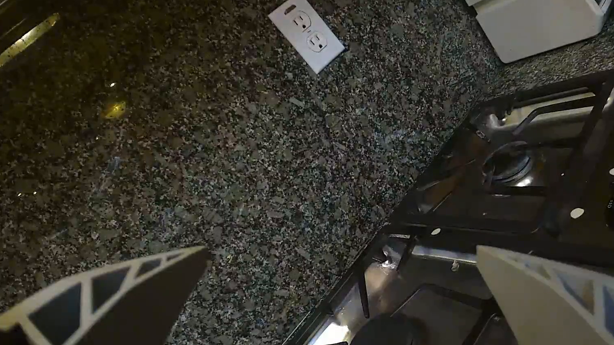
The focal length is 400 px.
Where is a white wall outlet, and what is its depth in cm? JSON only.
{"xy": [295, 16], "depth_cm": 59.2}
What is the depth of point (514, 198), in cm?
43.4
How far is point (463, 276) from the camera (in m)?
0.38
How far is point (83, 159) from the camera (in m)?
0.45
